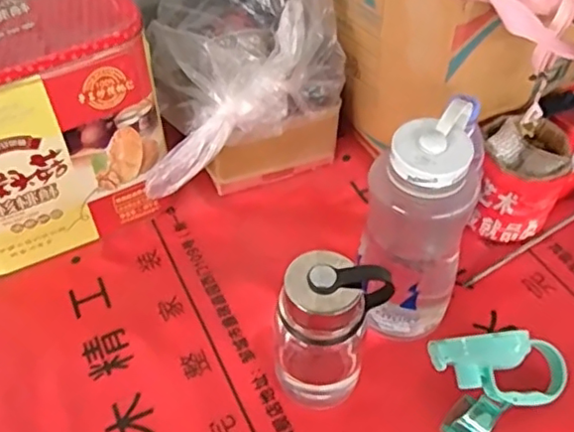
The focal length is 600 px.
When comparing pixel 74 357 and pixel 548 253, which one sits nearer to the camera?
pixel 74 357

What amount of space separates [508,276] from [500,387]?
16.6cm

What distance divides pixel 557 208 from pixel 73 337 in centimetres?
61.1

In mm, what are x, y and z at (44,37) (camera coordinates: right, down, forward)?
(-249, -183, 596)

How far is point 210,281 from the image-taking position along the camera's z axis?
72.7cm

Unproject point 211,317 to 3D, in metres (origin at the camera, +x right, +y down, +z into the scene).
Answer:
(-0.088, 0.118, 0.695)

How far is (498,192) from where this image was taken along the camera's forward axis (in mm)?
694

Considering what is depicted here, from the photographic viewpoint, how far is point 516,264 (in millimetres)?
739

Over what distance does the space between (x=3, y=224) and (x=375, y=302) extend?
0.437 meters

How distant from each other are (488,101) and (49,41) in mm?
493

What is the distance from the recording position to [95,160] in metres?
0.677

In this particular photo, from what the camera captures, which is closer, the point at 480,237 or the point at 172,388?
the point at 172,388

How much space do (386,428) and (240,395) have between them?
0.149m

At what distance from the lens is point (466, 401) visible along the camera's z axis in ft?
1.955

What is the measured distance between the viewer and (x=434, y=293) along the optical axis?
0.624m

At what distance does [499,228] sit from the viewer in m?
0.753

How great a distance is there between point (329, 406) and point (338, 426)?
22mm

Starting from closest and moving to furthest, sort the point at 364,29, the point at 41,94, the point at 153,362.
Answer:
the point at 41,94
the point at 153,362
the point at 364,29

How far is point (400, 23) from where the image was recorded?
65.8cm

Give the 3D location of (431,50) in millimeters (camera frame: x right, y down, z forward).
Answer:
(151, -174, 644)

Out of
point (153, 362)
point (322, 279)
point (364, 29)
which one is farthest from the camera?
point (364, 29)

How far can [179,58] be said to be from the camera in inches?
27.35
